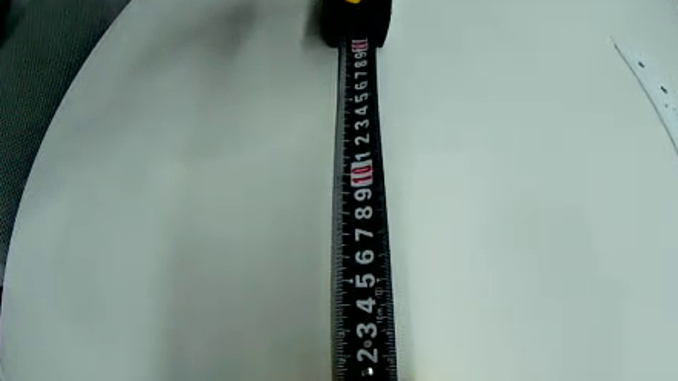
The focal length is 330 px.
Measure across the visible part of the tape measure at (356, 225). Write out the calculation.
Actual span ≈ 2.1 cm
Edge pixels: (335, 227), (385, 224)
Apparent span = √((385 - 335)² + (227 - 224)²) = 50 px
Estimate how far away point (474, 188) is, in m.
0.16
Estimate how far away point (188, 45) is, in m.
0.20
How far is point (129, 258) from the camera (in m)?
0.14
